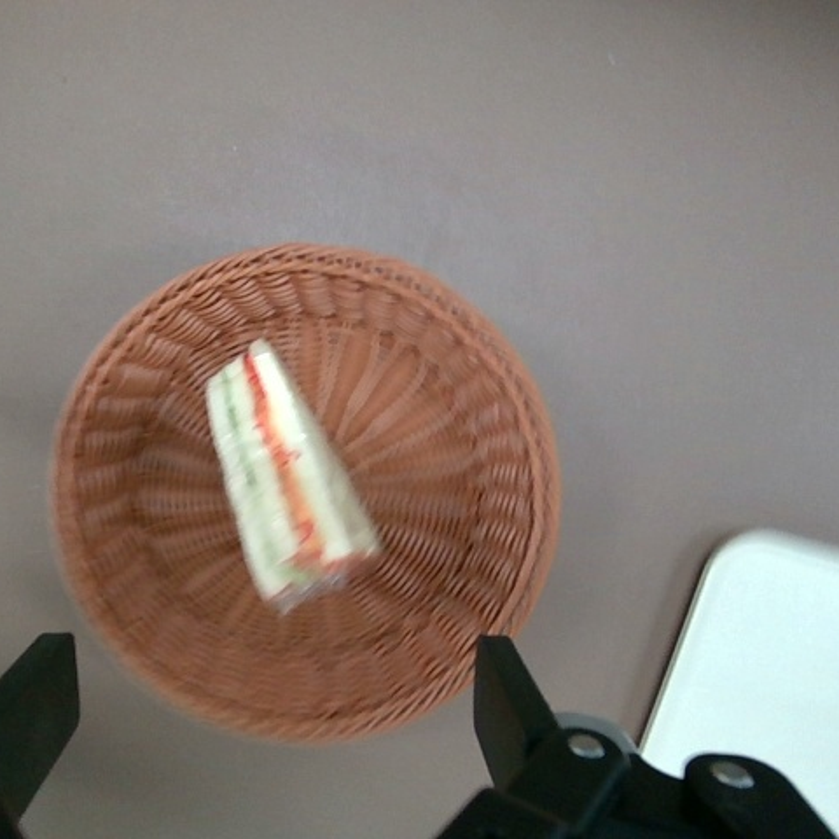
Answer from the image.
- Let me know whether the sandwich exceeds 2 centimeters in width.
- yes
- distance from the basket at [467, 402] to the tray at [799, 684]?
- The tray lies at a distance from the basket of about 30.7 centimeters.
